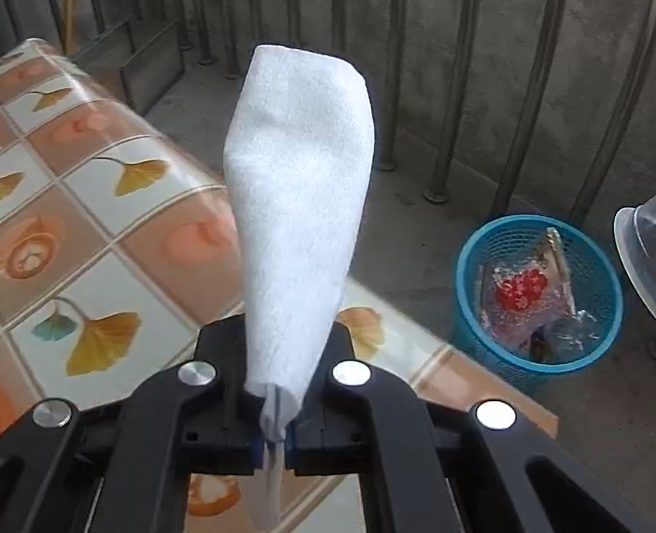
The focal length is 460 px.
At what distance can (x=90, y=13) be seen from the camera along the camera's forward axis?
4.197 ft

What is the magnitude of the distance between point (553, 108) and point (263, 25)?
778 mm

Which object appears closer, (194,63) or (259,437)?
(259,437)

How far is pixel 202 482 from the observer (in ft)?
0.65

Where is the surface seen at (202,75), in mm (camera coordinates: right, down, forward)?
(-392, -596, 1333)

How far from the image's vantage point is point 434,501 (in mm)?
59

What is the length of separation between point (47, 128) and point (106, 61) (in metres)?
0.91

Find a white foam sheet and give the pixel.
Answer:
[299, 205]

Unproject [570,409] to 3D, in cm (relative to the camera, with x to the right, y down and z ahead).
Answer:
(41.4, 26.3, 69.3)

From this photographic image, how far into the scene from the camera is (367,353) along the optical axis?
23.8 centimetres

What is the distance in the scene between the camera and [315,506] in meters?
0.19

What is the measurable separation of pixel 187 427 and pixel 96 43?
1411 mm

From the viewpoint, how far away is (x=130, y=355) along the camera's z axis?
239 millimetres

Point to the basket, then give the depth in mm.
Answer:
(535,220), 654 mm

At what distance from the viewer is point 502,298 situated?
62.0cm

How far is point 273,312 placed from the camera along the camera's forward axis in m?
0.10

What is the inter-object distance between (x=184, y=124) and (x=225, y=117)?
11.5cm

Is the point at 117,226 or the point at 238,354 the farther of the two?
the point at 117,226

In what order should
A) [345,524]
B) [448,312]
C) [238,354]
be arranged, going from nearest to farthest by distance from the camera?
1. [238,354]
2. [345,524]
3. [448,312]
